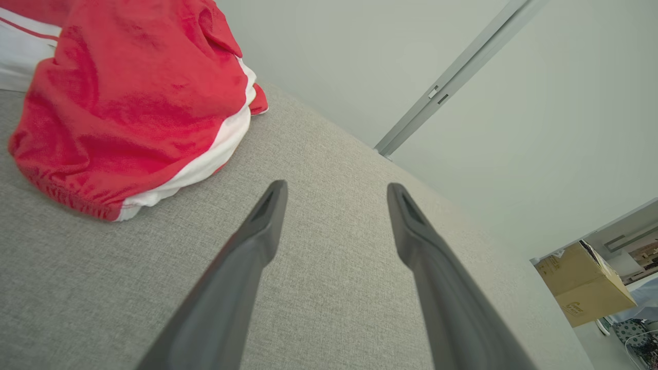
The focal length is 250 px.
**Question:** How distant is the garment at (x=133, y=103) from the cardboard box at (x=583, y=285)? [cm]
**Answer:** 142.3 cm

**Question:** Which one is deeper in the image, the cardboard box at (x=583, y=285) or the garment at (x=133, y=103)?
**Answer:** the cardboard box

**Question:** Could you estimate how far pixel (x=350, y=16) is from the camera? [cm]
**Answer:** 51.2 cm

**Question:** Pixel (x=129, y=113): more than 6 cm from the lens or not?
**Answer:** yes

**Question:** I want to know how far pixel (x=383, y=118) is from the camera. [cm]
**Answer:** 69.5 cm

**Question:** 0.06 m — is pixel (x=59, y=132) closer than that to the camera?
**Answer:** no

